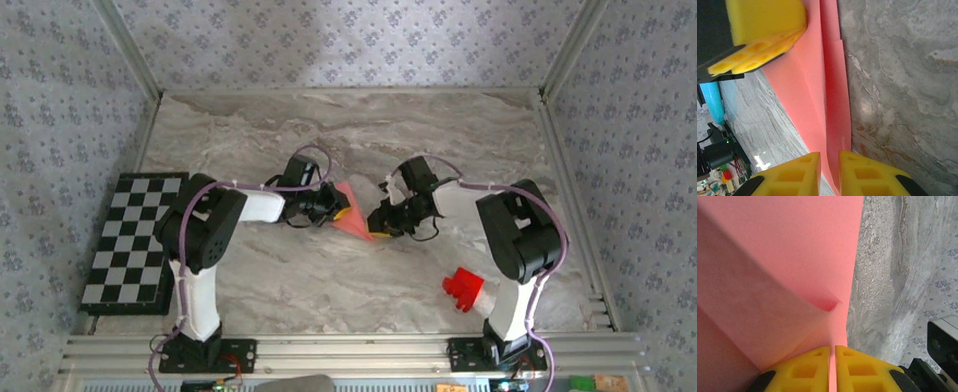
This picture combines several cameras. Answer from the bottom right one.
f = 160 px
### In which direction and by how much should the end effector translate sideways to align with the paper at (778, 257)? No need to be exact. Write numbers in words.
Nineteen millimetres left.

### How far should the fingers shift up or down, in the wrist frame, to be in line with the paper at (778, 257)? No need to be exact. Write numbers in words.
Fifty-nine millimetres up.

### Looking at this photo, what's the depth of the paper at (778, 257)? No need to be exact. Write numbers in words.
Fifty-six millimetres.

